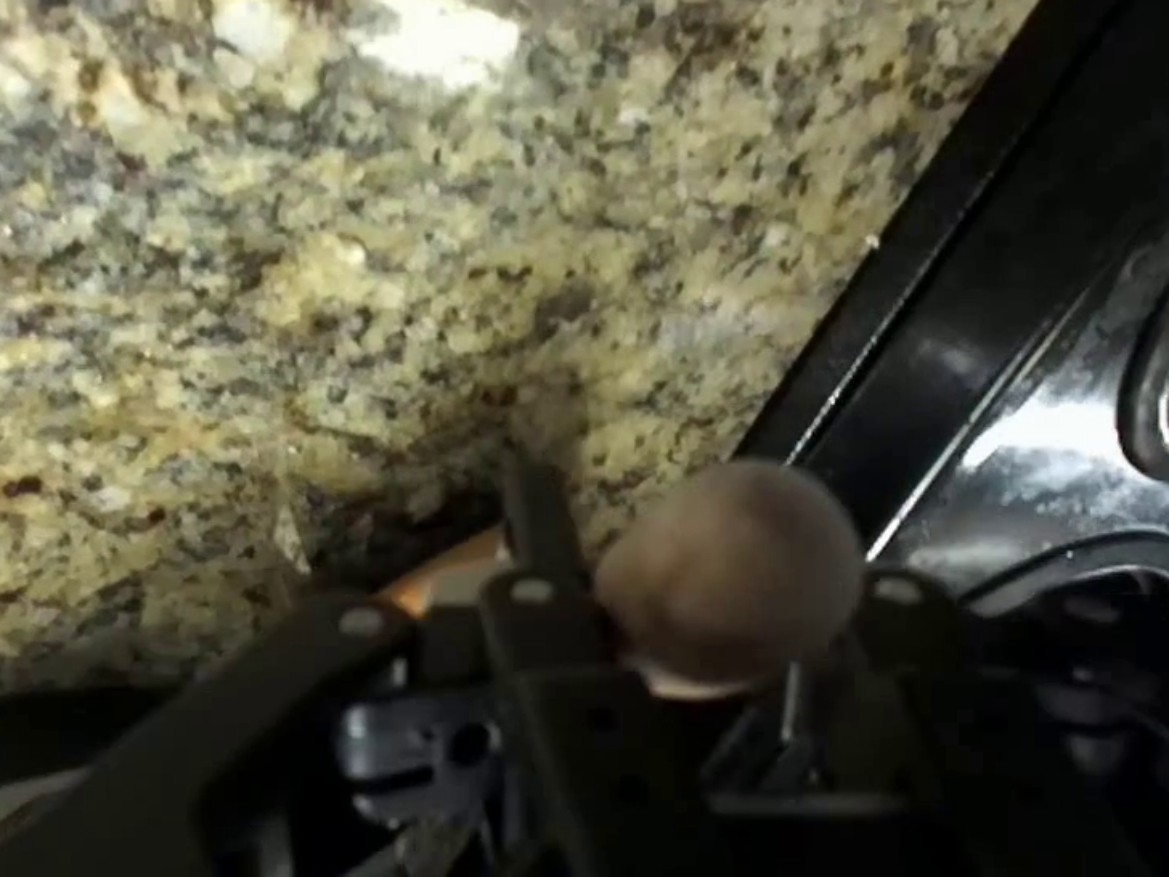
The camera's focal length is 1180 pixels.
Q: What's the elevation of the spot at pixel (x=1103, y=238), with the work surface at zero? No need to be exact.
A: 5cm
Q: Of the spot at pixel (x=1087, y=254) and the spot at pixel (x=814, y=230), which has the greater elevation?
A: The spot at pixel (x=1087, y=254)
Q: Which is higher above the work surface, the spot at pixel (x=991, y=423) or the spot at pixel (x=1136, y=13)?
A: The spot at pixel (x=991, y=423)
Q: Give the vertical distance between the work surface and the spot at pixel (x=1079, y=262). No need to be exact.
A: 5cm
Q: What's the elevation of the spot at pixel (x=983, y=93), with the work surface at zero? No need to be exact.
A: 0cm
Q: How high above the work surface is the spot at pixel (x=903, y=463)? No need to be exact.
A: 5cm
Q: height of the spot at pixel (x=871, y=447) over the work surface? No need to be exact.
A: 4cm
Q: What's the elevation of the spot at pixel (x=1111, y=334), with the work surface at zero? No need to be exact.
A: 5cm
